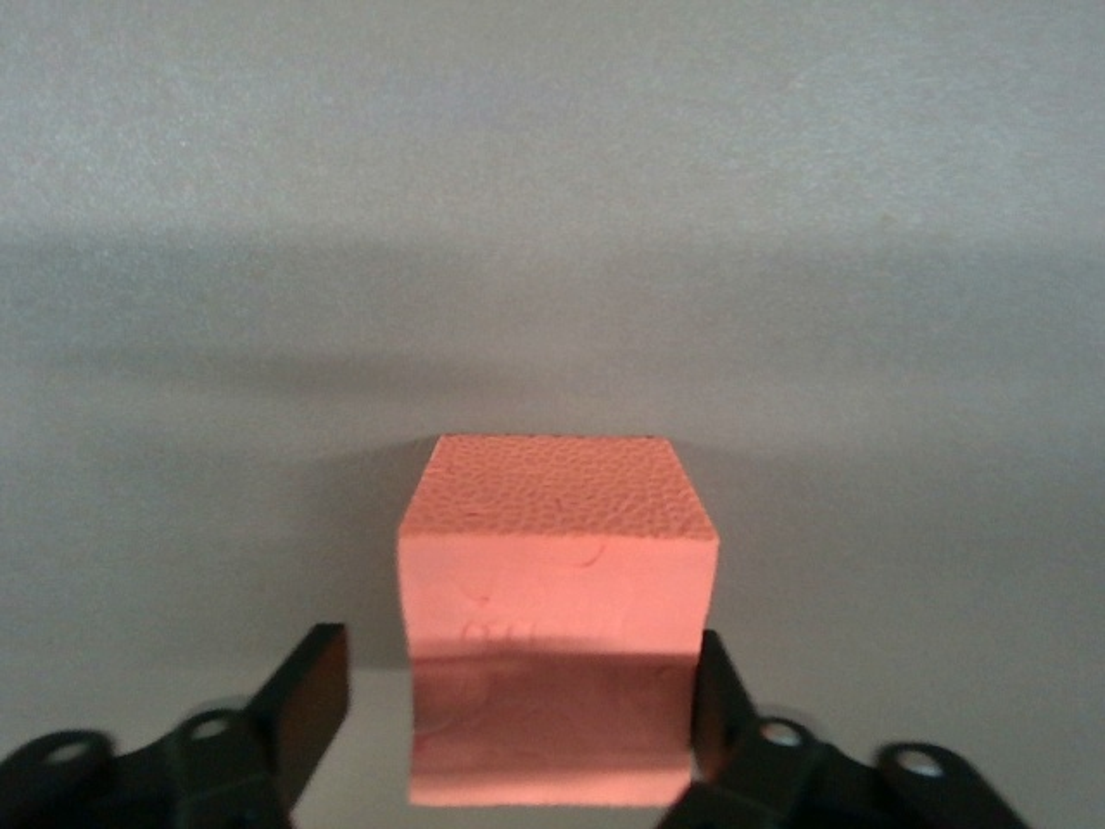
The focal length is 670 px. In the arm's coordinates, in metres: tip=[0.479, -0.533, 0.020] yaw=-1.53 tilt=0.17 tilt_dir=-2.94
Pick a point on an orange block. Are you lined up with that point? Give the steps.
Orange block: at (558, 556)
Going straight down, the gripper lands at: (515, 674)
Offset right in the image ≈ 0.011 m
Offset up in the image ≈ 0.048 m
Image right, in the arm's axes = (cos(yaw), sin(yaw)) = (cos(-1.53), sin(-1.53)) = (0.041, -0.999)
Image up, in the arm's axes = (-sin(yaw), cos(yaw)) = (0.999, 0.041)
Move = offset right · image right + offset up · image up = 0.011 · (0.041, -0.999) + 0.048 · (0.999, 0.041) = (0.048, -0.009) m
Goal = tip + move = (0.479, -0.533) + (0.048, -0.009) = (0.527, -0.542) m
Length of the move = √(0.048² + (-0.009)²) = 0.049 m
Lined up (within 0.02 m)? 0.049 ≥ 0.02, so no
